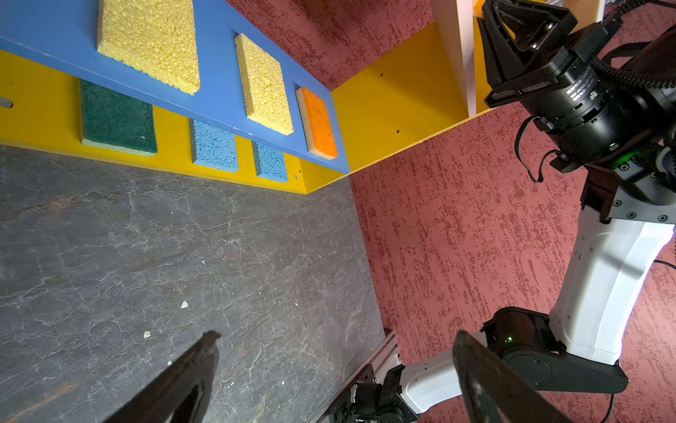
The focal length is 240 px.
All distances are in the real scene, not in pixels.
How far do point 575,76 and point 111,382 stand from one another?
0.523 m

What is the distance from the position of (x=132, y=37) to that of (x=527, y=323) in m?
0.568

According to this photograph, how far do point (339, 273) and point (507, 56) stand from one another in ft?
1.767

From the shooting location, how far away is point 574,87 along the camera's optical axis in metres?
0.232

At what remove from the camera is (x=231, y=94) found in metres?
0.303

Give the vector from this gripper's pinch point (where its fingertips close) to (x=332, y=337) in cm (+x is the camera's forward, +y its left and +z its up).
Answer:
(45.7, 0.7, -22.6)

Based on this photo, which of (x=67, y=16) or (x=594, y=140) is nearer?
(x=67, y=16)

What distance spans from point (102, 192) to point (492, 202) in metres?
0.848

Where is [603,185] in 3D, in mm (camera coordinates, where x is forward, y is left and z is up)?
(267, -302, 25)

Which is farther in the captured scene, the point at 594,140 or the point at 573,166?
the point at 573,166

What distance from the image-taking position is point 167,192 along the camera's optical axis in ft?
1.127

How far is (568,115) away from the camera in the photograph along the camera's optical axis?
245 millimetres

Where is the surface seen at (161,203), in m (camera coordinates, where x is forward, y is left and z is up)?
(0.333, 0.244, 0.009)

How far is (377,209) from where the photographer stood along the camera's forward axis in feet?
2.906

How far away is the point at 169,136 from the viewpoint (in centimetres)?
35.6

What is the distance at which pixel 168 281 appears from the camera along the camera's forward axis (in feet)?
1.031

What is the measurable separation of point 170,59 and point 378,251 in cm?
77.1

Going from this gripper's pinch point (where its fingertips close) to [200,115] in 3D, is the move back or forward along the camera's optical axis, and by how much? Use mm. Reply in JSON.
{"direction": "forward", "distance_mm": 164}

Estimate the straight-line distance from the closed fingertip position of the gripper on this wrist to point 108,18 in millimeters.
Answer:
286

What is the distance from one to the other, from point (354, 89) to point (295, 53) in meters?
0.183

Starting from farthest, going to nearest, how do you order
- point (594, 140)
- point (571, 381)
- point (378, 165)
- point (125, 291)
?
point (378, 165) → point (571, 381) → point (125, 291) → point (594, 140)

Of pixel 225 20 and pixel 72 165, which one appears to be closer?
pixel 72 165

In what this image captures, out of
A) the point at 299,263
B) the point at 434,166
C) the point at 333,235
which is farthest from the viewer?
the point at 434,166

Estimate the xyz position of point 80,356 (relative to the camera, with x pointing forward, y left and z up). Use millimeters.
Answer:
(234, 251, -135)

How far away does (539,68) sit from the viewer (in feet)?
0.708

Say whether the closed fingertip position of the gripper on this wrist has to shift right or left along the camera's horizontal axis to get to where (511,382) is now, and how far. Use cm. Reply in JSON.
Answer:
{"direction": "right", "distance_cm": 5.1}

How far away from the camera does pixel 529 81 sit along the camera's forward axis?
0.229 meters
